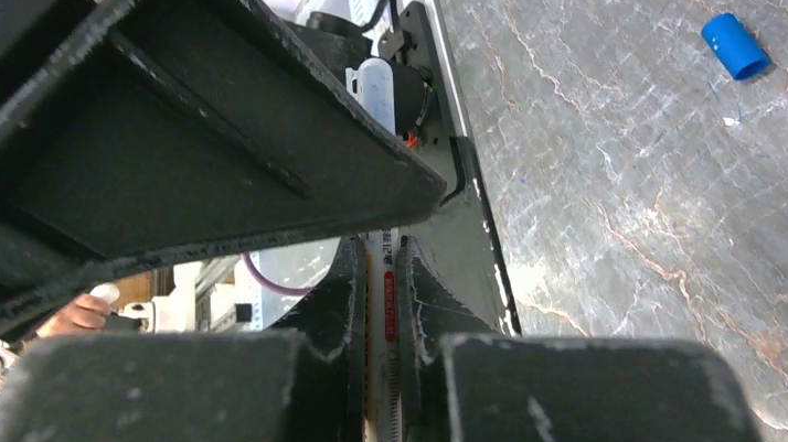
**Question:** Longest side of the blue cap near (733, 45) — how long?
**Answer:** That's around 0.033 m.

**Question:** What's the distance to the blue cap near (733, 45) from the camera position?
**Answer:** Somewhere near 0.221 m.

